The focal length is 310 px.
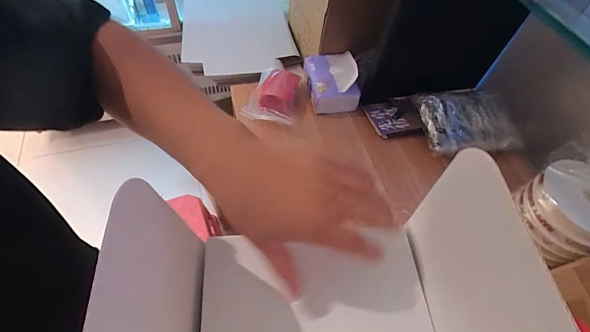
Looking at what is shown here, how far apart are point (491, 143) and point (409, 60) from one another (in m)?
0.289

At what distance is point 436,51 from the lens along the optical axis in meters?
0.771

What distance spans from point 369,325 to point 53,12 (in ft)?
1.146

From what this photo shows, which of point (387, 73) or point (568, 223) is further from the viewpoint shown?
point (387, 73)

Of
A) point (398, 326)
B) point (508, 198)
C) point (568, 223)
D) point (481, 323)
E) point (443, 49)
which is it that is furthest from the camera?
point (443, 49)

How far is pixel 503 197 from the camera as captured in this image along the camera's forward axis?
0.209 m

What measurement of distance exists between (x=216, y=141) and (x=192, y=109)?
0.030m

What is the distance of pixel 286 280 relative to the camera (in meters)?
0.252

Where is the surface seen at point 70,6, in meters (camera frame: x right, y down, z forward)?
(-0.180, -0.128, 0.250)

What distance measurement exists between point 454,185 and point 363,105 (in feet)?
1.678

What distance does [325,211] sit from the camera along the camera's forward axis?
0.219 m

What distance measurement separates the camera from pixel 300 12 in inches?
30.29

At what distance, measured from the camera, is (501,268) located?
0.747ft

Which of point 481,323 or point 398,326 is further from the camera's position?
point 398,326

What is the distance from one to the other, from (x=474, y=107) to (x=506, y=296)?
1.706ft

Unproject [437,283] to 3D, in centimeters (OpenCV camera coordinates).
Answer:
(12.0, 9.9, 26.2)

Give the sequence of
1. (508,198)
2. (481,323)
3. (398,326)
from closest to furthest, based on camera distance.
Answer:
(508,198), (481,323), (398,326)

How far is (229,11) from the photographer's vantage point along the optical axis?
1056mm

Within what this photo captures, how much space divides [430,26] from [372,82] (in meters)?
0.210

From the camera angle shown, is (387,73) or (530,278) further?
(387,73)

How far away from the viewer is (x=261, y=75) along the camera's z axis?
0.765m

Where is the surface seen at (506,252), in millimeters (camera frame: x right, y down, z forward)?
(151, 62, 223)

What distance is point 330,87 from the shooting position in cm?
66.4
